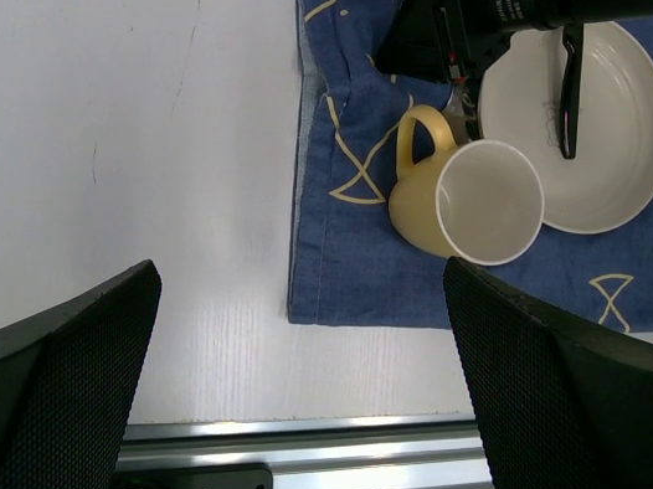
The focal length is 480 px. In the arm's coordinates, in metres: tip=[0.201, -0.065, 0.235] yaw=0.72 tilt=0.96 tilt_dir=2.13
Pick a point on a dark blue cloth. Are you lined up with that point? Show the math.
Dark blue cloth: at (631, 277)
Going straight down, the gripper lands at: (239, 249)
Gap right in the image ≈ 0.357 m
Gap up in the image ≈ -0.030 m
Image right, in the arm's axes = (cos(yaw), sin(yaw)) = (cos(0.72), sin(0.72)) = (0.752, 0.659)
Image up, in the arm's axes = (-sin(yaw), cos(yaw)) = (-0.659, 0.752)
Move = gap right · image right + gap up · image up = 0.357 · (0.752, 0.659) + (-0.030) · (-0.659, 0.752) = (0.288, 0.213) m
New position = tip + move = (0.201, -0.065) + (0.288, 0.213) = (0.489, 0.148) m
Distance to move = √(0.288² + 0.213²) = 0.358 m
Lined up (within 0.02 m)? 0.358 ≥ 0.02, so no
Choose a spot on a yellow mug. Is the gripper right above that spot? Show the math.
Yellow mug: at (468, 202)
Going straight down, the gripper lands at: (239, 249)
Gap right in the image ≈ 0.169 m
Gap up in the image ≈ 0.034 m
Image right, in the arm's axes = (cos(yaw), sin(yaw)) = (cos(0.72), sin(0.72)) = (0.752, 0.659)
Image up, in the arm's axes = (-sin(yaw), cos(yaw)) = (-0.659, 0.752)
Move = gap right · image right + gap up · image up = 0.169 · (0.752, 0.659) + 0.034 · (-0.659, 0.752) = (0.105, 0.137) m
New position = tip + move = (0.201, -0.065) + (0.105, 0.137) = (0.306, 0.072) m
Distance to move = √(0.105² + 0.137²) = 0.173 m
Lined up (within 0.02 m)? 0.173 ≥ 0.02, so no
